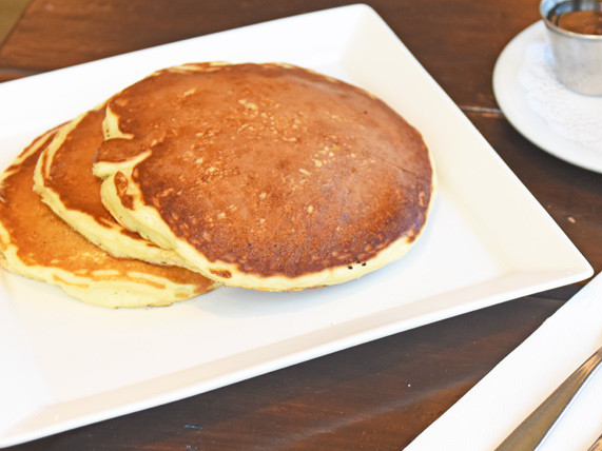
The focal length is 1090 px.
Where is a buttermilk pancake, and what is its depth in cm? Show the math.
Pixel: (265, 174)
Edges: (100, 145), (429, 202)
Size in the image = √((429 − 100)² + (202 − 145)²) = 334 px
Actual size ≈ 15.0 cm
Distance from the camera = focal length × actual size / size in the image = 1090 × 15.0 / 334 = 49.0 cm
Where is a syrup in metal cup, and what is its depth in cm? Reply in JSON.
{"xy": [597, 33], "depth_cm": 59.4}
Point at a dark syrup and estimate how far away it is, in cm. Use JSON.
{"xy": [598, 16], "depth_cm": 60.4}
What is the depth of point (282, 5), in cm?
68.9
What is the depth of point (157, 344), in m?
0.464
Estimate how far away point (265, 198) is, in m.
0.476
